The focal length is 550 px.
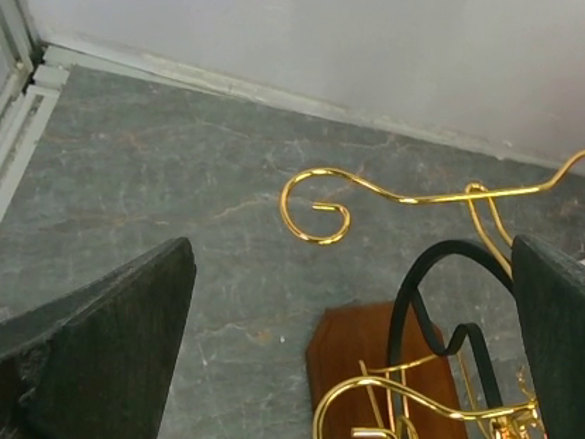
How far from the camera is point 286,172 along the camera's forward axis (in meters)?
0.614

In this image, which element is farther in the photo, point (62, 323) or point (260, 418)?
point (260, 418)

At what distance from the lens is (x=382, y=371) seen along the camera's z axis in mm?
491

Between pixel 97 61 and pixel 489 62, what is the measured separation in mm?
438

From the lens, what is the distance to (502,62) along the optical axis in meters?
0.531

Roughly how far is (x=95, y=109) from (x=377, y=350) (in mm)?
392

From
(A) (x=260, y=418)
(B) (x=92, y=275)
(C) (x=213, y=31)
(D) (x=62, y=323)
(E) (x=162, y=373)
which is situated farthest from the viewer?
(C) (x=213, y=31)

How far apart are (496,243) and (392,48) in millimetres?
251

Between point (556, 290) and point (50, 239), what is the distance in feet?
1.717

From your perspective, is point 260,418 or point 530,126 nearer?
point 260,418

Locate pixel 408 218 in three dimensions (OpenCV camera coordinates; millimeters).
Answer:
(130, -2, 610)

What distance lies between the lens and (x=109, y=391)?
0.105m

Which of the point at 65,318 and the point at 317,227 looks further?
the point at 317,227

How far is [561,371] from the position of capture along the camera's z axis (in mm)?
108

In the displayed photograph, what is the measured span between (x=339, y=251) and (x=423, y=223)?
4.17 inches

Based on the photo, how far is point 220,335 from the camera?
1.747 ft

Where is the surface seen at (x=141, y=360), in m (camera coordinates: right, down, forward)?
(-0.030, 0.028, 0.119)

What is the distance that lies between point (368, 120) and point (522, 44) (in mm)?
203

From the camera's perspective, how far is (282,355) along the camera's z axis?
0.532 meters

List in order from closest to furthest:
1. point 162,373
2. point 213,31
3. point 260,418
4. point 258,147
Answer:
point 162,373 < point 260,418 < point 213,31 < point 258,147

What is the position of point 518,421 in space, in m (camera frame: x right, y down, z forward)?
(0.125, 0.112, 0.302)

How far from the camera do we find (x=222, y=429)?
0.500 metres

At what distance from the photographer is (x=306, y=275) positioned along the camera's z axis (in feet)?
1.863
